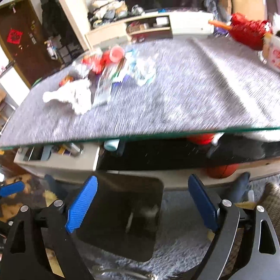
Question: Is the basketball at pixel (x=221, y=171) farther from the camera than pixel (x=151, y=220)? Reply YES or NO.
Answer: YES

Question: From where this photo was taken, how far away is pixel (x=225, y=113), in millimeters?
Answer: 142

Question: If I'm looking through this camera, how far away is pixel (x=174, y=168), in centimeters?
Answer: 30.1

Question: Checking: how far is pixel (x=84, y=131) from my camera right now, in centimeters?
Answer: 18.3

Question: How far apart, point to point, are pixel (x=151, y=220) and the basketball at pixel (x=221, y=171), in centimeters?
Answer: 23.3

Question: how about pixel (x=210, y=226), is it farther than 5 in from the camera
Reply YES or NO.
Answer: NO

